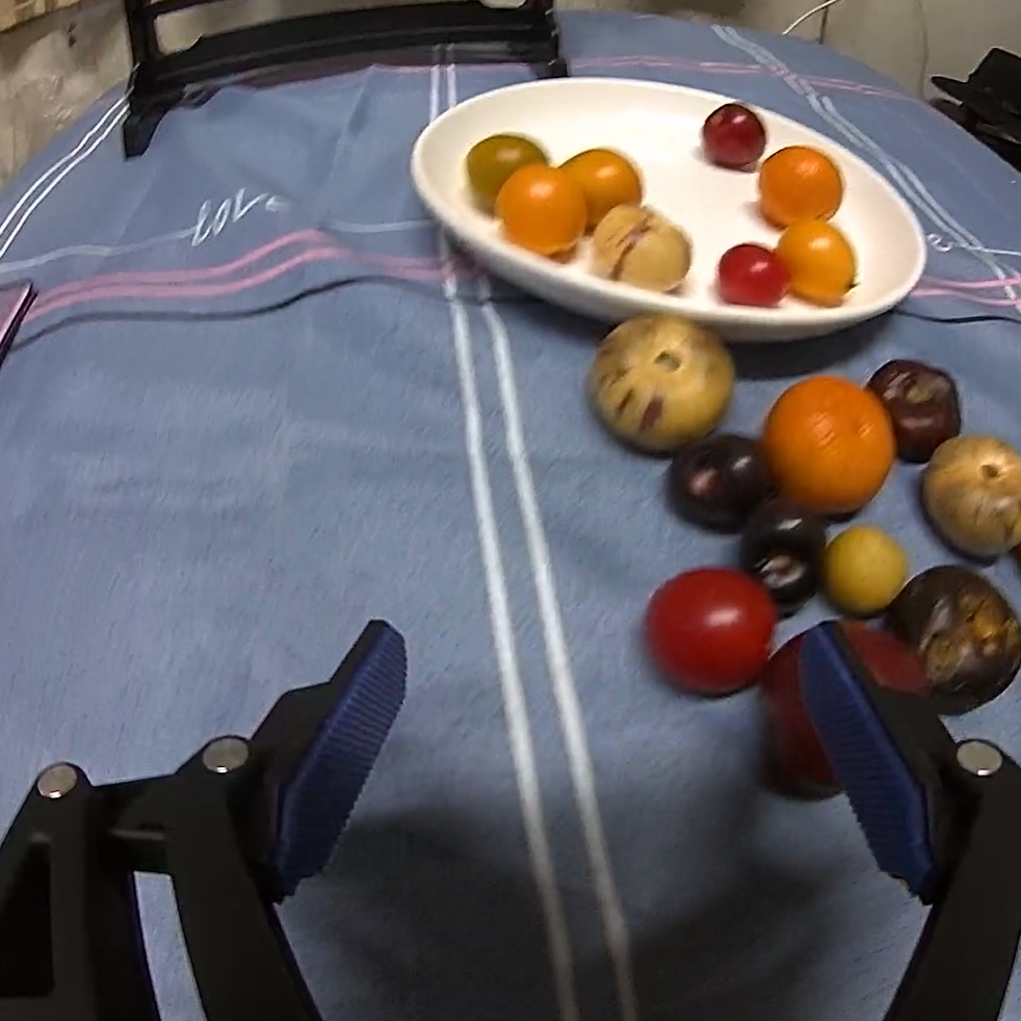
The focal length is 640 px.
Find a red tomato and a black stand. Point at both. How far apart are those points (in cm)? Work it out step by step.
Red tomato: pixel (710, 629), depth ≈ 14.4 cm
Black stand: pixel (346, 24), depth ≈ 39.8 cm
Offset in the image plane ≈ 45.2 cm
Depth offset = 39.8 - 14.4 = 25.4 cm
Straight-line distance = √(offset in the image plane² + depth offset²) = √(45.2² + 25.4²) = 51.8 cm
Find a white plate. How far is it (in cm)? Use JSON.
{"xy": [897, 273], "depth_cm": 26.1}
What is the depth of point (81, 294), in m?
0.227
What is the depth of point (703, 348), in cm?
20.2
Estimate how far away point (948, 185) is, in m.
0.391
